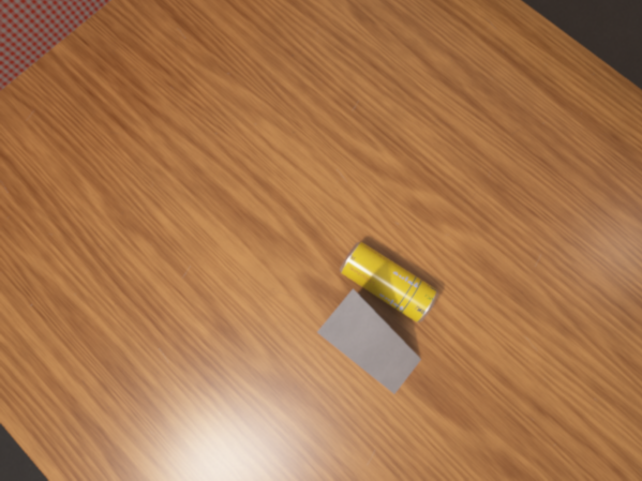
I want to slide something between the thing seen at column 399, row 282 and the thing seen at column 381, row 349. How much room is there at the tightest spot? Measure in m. roughly 0.022 metres
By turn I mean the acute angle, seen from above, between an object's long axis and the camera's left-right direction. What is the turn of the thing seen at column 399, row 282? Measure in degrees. roughly 34°
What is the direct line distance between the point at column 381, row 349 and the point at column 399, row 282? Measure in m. roughly 0.095 metres
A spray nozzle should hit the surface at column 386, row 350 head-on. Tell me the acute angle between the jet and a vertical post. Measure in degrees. roughly 53°
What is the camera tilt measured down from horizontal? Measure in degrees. roughly 78°
